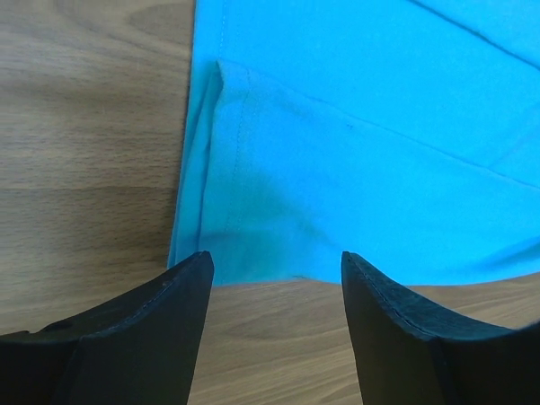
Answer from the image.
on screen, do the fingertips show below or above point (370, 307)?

The fingertips appear above point (370, 307) in the photo.

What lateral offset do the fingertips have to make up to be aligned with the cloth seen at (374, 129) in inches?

Roughly 2.0 in to the right.

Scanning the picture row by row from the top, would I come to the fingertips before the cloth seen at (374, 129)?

No.

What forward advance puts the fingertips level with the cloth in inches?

About 3.0 in along the axis.

